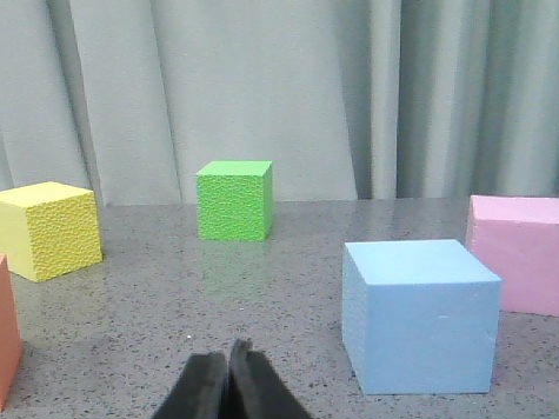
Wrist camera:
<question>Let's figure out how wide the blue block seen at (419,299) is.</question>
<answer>It measures about 8.0 centimeters.</answer>
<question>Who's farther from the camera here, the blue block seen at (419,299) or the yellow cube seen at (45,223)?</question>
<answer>It would be the yellow cube.</answer>
